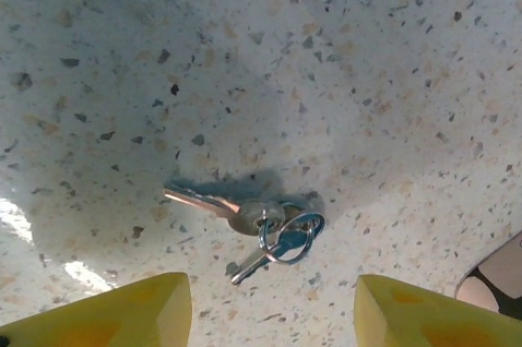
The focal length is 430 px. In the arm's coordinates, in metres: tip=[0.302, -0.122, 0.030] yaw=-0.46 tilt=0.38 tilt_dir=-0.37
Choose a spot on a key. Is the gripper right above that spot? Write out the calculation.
Key: at (246, 215)
Going straight down, the gripper lands at: (244, 242)
Gap right in the image ~ 0.000 m
Gap up in the image ~ 0.009 m
Image right, in the arm's axes = (cos(yaw), sin(yaw)) = (cos(-0.46), sin(-0.46)) = (0.896, -0.444)
Image up, in the arm's axes = (-sin(yaw), cos(yaw)) = (0.444, 0.896)
Move = gap right * image right + gap up * image up = 0.000 * (0.896, -0.444) + 0.009 * (0.444, 0.896) = (0.004, 0.008) m
Target = tip + move = (0.302, -0.122) + (0.004, 0.008) = (0.306, -0.114) m
Length of the move = sqrt(0.004**2 + 0.008**2) = 0.009 m
Lined up (within 0.02 m)? 0.009 < 0.02, so yes
